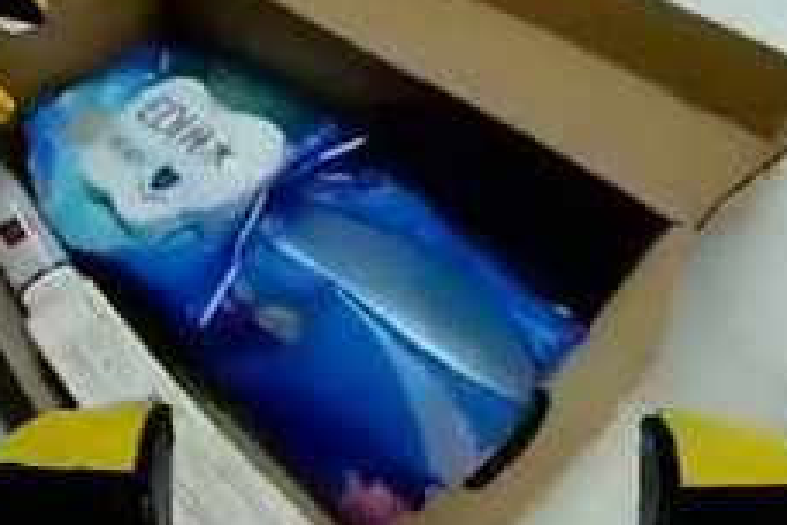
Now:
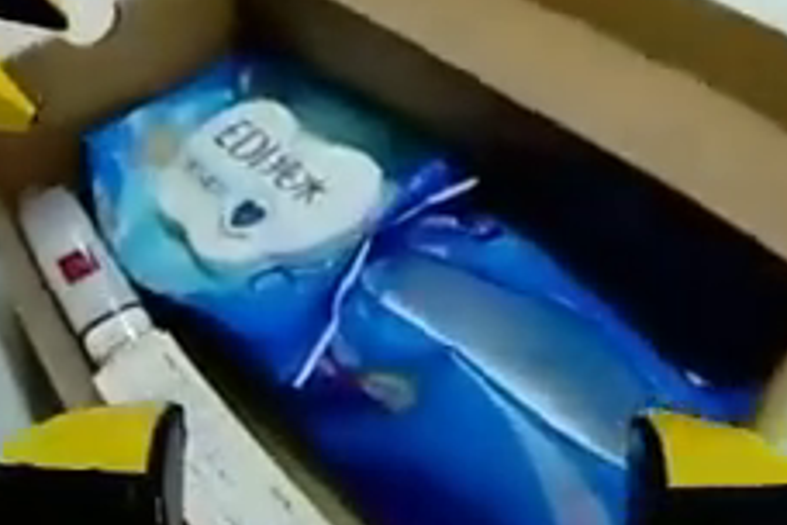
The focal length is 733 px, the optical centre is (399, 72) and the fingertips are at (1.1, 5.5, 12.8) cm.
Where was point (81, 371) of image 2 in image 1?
[16, 320]
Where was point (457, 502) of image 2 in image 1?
[337, 418]
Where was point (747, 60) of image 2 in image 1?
[630, 28]
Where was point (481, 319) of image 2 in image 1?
[361, 257]
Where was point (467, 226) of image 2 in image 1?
[355, 178]
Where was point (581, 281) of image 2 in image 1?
[450, 222]
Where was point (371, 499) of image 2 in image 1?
[262, 417]
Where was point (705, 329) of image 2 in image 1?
[566, 264]
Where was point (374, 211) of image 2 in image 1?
[275, 170]
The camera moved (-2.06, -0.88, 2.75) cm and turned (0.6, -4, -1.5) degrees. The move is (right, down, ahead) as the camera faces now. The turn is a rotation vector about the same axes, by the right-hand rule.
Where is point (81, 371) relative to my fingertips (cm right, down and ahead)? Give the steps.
Match in image 1: (16, 320)
Lens distortion: noticeable, but triangulation still works here
With the camera's turn undone = (16, 320) rotated by (-0.6, 4, 1.5) degrees = (72, 311)
Parallax in y = 311 - 371 = -60 px
Pixels from centre = 311 - 72 = 239 px
Depth = (focal length * move down - pixels from centre * move ahead) / parallax = (733 * (-0.88) - 239 * 2.75) / (-60) = (-645.04 - 657.25) / (-60) = -1302.29 / (-60) = 21.7 cm
Right of the camera ~ -10.8 cm
Down from the camera ~ 10.1 cm
From the fingertips = (right, down, depth) - fingertips = (-10.8, 10.1, 21.7) - (1.1, 5.5, 12.8) = (-11.9, 4.6, 8.9) cm
Is that point where the fingertips would close? no
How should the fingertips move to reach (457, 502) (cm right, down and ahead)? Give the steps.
Match in image 1: (337, 418)
Lens distortion: too large to triangulate
Depth ~ 16.4 cm
Right of the camera ~ 1.5 cm
Down from the camera ~ 11.0 cm
From the fingertips = (right, down, depth) - fingertips = (1.5, 11.0, 16.4) - (1.1, 5.5, 12.8) = (0.4, 5.5, 3.6) cm
Is that point where the fingertips would close? no
